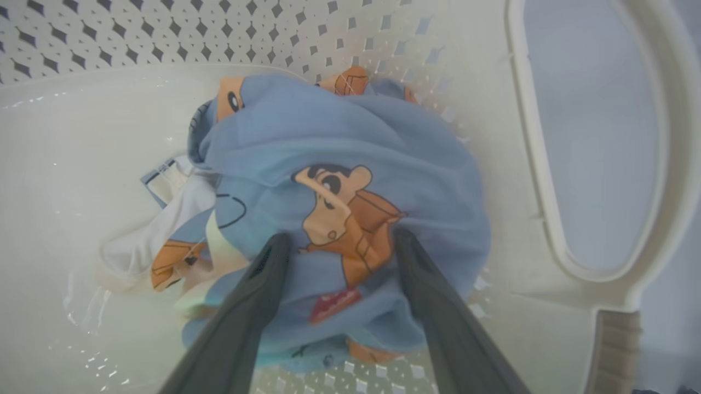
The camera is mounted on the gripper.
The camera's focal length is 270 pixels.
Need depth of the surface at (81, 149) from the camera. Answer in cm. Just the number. 15.9
